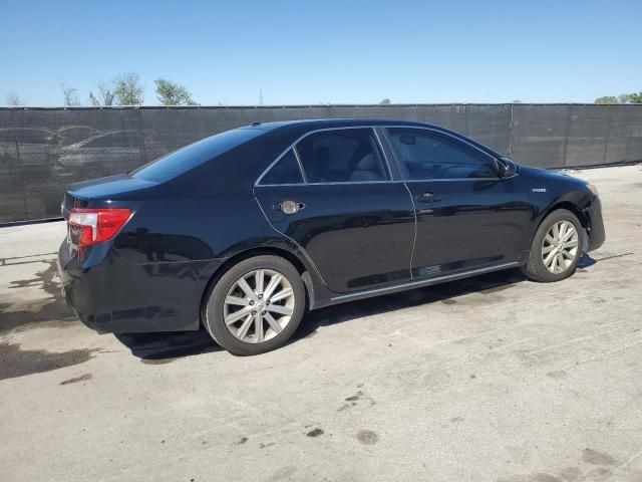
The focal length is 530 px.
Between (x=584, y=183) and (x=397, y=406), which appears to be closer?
(x=397, y=406)

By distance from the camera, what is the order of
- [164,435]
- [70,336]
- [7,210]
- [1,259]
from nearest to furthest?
[164,435] → [70,336] → [1,259] → [7,210]

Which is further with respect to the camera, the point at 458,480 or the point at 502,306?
the point at 502,306

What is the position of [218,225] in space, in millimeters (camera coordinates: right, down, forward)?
(-666, -101, 3465)

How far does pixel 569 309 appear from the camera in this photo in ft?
14.5

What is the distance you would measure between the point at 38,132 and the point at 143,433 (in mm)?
8526

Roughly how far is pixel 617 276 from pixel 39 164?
934cm

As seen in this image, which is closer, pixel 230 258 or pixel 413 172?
pixel 230 258

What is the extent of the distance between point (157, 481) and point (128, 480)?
0.14 m

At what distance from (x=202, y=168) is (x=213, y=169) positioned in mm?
75

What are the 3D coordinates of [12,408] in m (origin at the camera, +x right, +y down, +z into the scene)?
(-1.80, 0.97, 3.12)

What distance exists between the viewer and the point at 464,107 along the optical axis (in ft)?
48.6

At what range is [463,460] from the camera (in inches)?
98.3

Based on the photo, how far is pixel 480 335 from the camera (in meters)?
3.93

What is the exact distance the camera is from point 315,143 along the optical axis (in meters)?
3.99

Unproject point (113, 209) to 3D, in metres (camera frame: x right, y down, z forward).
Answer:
(-1.26, -0.19, 3.25)

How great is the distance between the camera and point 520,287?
5094 mm

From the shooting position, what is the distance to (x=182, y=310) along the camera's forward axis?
348cm

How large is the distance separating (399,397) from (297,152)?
185 cm

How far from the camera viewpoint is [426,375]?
132 inches

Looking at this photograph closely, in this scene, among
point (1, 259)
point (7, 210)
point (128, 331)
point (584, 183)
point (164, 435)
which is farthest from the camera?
point (7, 210)

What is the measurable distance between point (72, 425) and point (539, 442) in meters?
2.44

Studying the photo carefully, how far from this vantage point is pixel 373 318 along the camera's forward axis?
4.38 meters
